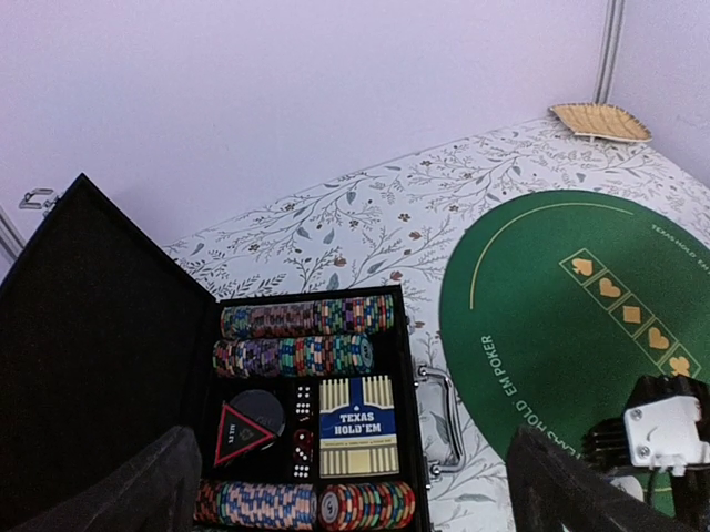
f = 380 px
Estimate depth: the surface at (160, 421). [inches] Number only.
11.3
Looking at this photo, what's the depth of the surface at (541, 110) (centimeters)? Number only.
69.4
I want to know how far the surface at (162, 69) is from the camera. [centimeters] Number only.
38.3
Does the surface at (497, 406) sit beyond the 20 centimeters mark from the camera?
Yes
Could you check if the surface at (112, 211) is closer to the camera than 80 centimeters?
Yes
